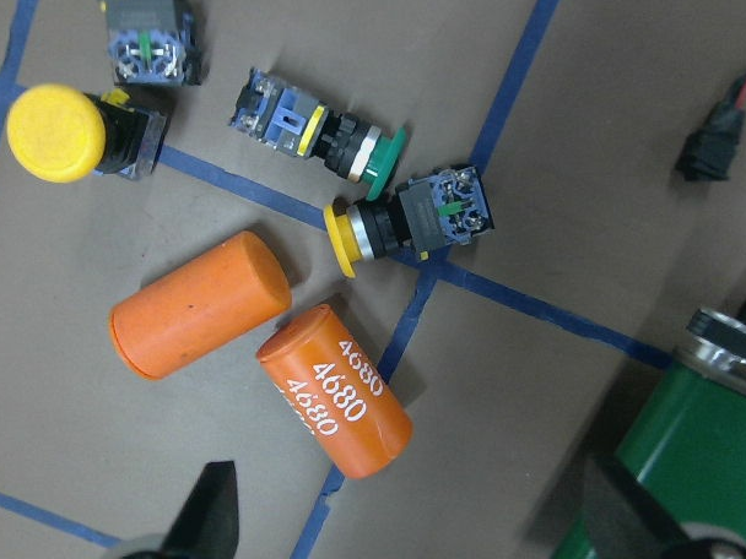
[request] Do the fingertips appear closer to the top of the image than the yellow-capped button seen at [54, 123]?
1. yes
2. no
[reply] 2. no
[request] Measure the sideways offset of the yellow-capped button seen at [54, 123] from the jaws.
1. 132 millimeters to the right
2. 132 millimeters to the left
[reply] 2. 132 millimeters to the left
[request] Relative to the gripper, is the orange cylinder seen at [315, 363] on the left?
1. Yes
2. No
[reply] 1. Yes
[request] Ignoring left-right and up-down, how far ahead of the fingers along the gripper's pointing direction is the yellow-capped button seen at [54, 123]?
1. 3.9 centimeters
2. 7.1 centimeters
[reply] 2. 7.1 centimeters
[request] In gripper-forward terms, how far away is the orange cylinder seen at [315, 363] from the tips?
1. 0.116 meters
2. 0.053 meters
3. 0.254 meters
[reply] 1. 0.116 meters
